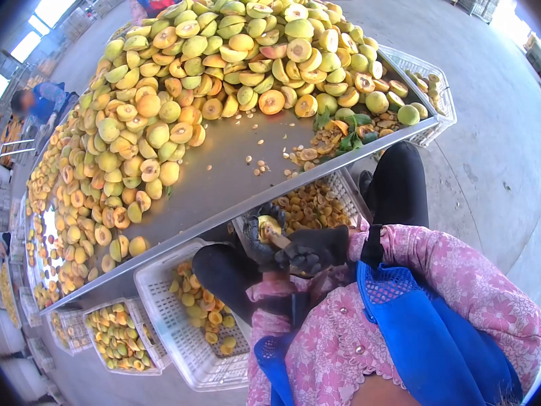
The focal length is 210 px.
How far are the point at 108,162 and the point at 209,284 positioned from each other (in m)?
0.418

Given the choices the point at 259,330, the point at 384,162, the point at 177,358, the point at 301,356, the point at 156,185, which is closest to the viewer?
the point at 301,356

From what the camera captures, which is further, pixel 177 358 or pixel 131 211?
pixel 177 358

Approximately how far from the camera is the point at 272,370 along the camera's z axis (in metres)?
0.195

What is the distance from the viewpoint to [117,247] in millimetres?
463

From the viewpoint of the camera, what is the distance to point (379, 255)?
298 millimetres

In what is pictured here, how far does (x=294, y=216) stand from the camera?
727mm

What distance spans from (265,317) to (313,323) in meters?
0.118

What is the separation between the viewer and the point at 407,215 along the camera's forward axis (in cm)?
38.4

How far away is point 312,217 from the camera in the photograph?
2.280 feet

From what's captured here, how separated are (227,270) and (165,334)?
49.8 centimetres

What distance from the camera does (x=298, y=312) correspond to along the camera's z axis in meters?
0.348

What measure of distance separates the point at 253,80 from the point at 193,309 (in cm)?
85.6

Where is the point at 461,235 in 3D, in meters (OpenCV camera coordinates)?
(0.945, 0.155, 0.693)

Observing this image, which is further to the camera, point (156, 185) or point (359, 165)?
point (359, 165)

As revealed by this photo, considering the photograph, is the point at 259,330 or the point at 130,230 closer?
the point at 259,330

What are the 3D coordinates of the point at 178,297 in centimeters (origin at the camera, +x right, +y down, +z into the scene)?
(-40.2, 40.6, 76.7)

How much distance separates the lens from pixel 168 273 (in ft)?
2.594

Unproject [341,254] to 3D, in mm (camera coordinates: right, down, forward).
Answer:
(120, 86, 329)

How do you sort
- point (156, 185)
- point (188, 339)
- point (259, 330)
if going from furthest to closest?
1. point (188, 339)
2. point (156, 185)
3. point (259, 330)

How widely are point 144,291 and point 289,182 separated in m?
0.670

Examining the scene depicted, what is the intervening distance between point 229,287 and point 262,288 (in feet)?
0.229

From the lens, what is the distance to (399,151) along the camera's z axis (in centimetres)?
39.6
